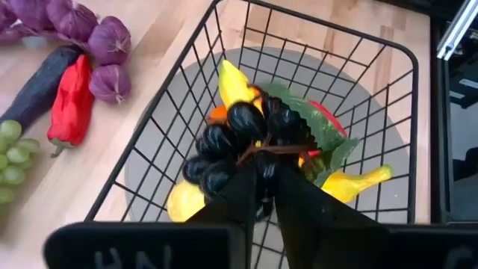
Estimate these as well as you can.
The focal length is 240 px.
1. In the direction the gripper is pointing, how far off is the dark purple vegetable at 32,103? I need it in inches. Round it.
8 inches
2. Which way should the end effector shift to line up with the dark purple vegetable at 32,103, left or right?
Left
